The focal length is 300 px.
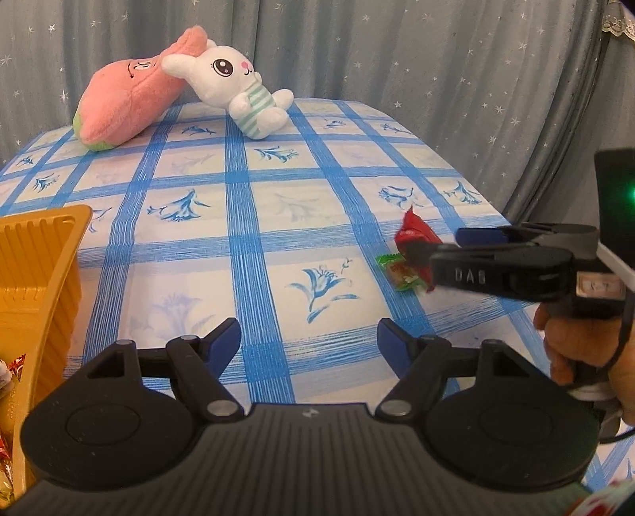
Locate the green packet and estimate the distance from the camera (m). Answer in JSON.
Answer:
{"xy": [401, 272], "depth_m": 0.234}

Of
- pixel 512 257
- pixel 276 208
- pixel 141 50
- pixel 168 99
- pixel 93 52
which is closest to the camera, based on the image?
pixel 512 257

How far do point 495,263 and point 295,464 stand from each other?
137mm

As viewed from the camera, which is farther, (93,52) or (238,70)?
(93,52)

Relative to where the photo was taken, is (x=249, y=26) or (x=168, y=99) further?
(x=249, y=26)

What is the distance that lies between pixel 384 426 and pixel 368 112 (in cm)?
61.8

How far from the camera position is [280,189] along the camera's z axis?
31.6 cm

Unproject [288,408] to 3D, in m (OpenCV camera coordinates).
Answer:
(-0.005, 0.036, 0.060)

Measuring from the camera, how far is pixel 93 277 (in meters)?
0.20

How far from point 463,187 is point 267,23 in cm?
50.4

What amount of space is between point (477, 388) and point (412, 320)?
0.16m

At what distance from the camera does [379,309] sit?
0.22m

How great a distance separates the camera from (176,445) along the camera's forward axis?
0.04m

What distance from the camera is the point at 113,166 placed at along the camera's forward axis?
1.067 feet

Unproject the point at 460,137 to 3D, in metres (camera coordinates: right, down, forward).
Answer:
(0.522, -0.389, 0.871)

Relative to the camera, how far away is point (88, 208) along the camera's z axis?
17.2cm

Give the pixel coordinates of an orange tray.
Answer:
(38, 270)

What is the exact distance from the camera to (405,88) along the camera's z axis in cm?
66.2

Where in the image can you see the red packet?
[415, 234]

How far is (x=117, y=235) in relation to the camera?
23.9 cm
